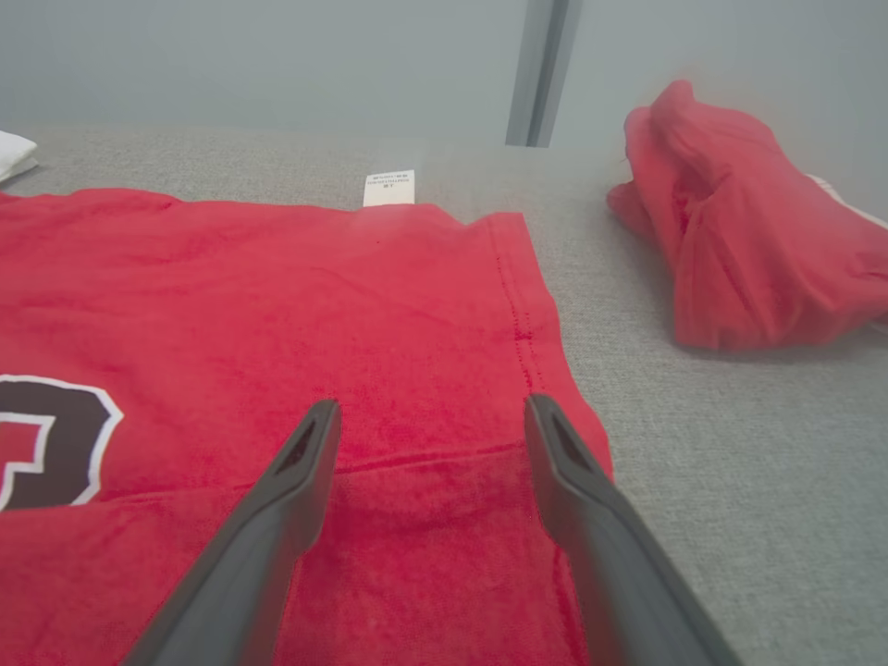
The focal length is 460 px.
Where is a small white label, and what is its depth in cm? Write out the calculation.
Pixel: (387, 186)
Endpoints: (363, 190), (414, 186)
Size in pixels = sqrt((414 - 363)**2 + (190 - 186)**2) = 51 px
Physical size ~ 2.6 cm
Distance from the camera = focal length * physical size / size in pixels = 460 * 2.6 / 51 = 23.5 cm
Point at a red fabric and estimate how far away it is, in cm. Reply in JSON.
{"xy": [230, 311], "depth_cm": 16.7}
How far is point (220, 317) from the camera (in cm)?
16.3
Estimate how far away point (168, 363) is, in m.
0.14
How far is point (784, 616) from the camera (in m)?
0.12
